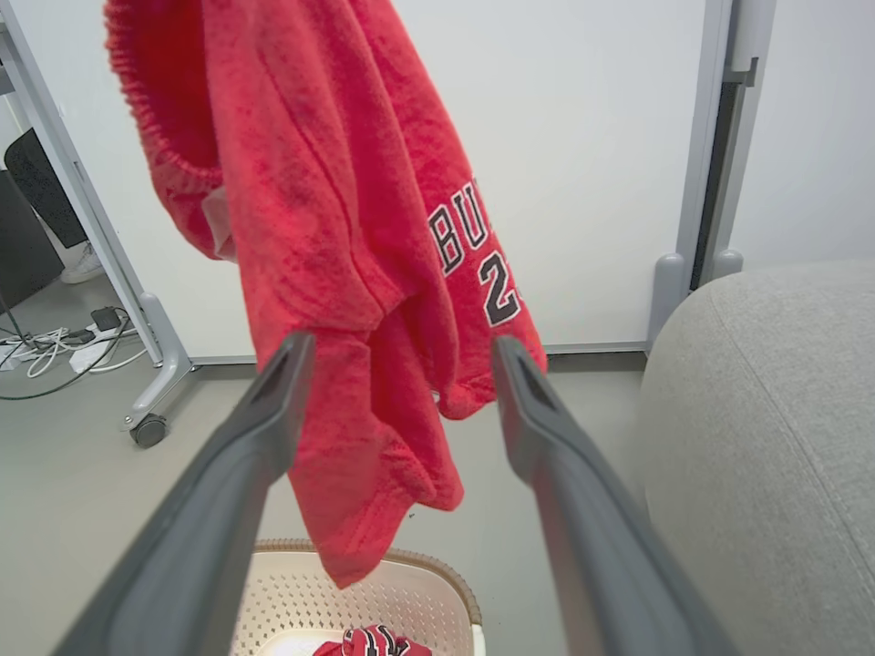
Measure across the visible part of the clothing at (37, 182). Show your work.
Physical size ~ 42.3 cm
Edge pixels: (16, 140), (69, 247)
Size in the image = sqrt((69 - 16)**2 + (247 - 140)**2) = 119 px
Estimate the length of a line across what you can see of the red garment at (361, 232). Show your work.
Physical size ~ 8.2 cm
Edge pixels: (243, 285), (474, 183)
Size in the image = sqrt((474 - 243)**2 + (285 - 183)**2) = 253 px
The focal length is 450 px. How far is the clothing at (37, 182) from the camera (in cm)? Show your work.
Distance = focal length * physical size / size in the image = 450 * 42.3 / 119 = 160.0 cm
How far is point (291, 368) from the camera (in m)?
0.094
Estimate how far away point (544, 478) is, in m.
0.073
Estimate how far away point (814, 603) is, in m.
0.206
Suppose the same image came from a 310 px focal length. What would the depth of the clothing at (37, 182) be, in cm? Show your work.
Distance = focal length * physical size / size in the image = 310 * 42.3 / 119 = 110.2 cm
